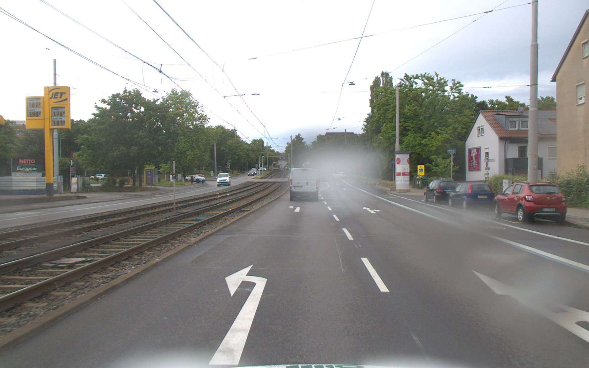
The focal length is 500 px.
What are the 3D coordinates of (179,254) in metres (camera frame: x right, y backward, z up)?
(-2.46, -10.17, -1.44)

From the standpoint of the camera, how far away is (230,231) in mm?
14668

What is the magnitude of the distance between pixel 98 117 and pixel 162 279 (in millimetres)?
58897

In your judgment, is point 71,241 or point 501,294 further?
point 71,241

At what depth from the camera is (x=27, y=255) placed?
10.5 m

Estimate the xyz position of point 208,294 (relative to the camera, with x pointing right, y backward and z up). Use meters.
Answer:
(-1.24, -6.77, -1.48)

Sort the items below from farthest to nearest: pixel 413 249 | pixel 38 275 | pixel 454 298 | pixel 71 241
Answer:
pixel 71 241
pixel 413 249
pixel 38 275
pixel 454 298

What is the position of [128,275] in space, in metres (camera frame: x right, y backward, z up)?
(-2.65, -7.68, -1.40)

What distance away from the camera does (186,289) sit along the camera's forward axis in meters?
7.11

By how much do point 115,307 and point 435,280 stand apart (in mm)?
4778

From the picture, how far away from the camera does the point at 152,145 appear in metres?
59.2

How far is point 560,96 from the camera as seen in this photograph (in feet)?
113

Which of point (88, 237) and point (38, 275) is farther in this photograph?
point (88, 237)

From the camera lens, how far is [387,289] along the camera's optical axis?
7173mm

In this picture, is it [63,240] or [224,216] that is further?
[224,216]

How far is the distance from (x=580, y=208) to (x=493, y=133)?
101ft

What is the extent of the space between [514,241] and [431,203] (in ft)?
66.2

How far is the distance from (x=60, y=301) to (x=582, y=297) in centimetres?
692

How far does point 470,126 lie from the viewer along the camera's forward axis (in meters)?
63.8

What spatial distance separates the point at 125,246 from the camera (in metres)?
12.0

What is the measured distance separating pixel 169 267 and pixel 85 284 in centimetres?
165

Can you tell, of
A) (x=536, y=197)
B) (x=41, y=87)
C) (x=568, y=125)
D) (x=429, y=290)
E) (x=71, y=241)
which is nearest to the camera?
(x=429, y=290)

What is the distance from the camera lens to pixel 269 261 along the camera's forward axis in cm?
956
